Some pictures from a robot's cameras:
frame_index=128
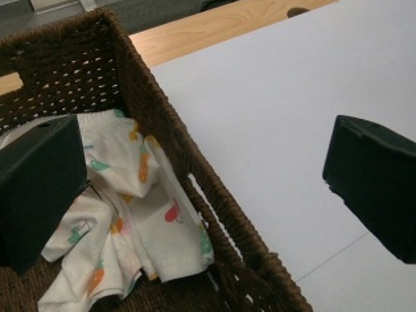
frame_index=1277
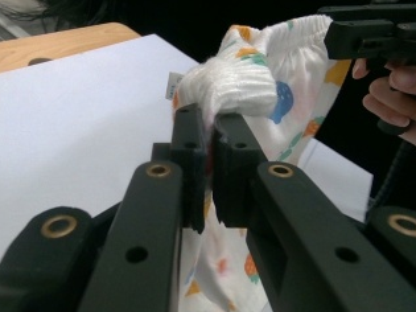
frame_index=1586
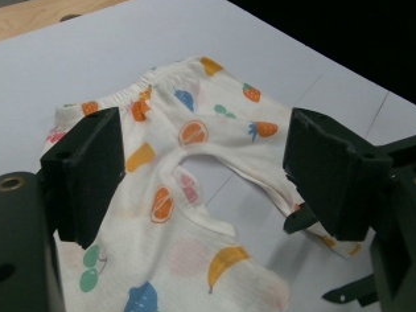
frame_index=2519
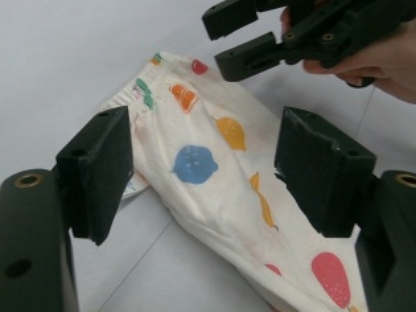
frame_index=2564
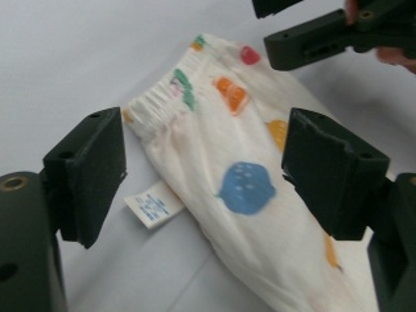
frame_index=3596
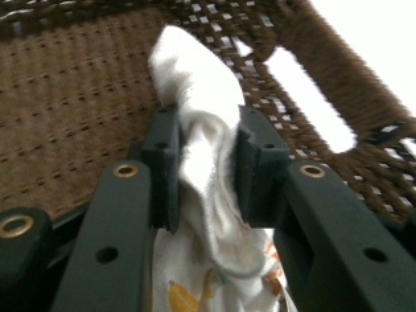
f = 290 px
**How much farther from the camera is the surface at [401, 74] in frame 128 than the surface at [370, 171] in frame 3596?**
9.7 inches

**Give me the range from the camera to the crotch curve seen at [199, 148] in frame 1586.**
11.5 inches

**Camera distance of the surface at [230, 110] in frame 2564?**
6.6 inches

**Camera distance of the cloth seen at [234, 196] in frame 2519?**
7.5 inches

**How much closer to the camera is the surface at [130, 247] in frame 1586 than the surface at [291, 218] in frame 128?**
3.0 inches

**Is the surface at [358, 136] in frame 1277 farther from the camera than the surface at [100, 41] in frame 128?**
yes

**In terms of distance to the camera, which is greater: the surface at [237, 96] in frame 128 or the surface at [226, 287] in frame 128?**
the surface at [237, 96] in frame 128

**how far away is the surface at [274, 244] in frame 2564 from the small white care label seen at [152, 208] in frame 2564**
2.5 inches

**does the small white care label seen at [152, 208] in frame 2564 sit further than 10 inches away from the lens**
no

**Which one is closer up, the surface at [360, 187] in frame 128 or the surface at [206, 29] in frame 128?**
the surface at [360, 187] in frame 128

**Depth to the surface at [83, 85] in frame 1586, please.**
11.9 inches

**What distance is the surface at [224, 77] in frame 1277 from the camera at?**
4.6 inches

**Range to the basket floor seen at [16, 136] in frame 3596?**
7.3 inches

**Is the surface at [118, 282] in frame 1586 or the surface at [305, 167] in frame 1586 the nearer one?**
the surface at [305, 167] in frame 1586

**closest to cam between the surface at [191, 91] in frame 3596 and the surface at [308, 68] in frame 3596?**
the surface at [191, 91] in frame 3596

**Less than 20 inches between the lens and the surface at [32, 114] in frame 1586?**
yes

